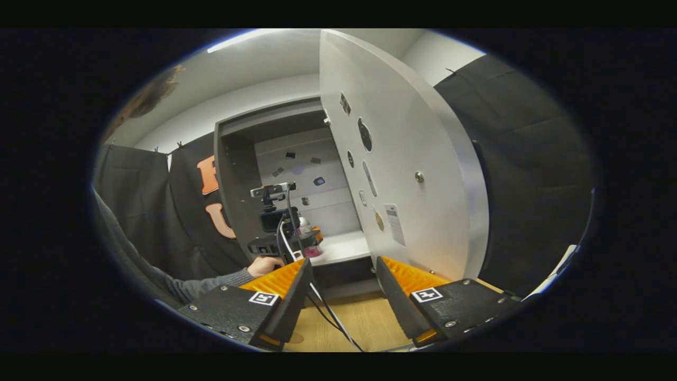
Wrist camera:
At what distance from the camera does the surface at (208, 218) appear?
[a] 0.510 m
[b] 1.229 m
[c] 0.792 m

[c]

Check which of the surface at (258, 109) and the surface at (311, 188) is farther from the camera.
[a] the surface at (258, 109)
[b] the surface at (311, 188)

[b]

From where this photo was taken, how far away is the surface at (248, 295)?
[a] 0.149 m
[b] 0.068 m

[b]

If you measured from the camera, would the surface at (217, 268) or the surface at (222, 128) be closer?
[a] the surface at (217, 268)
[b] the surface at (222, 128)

[b]

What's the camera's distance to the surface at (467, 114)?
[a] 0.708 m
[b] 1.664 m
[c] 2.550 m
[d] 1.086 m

[a]

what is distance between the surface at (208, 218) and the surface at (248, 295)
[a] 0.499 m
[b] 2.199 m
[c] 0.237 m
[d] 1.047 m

[d]

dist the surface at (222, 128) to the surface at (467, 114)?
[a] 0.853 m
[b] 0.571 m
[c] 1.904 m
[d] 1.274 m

[d]

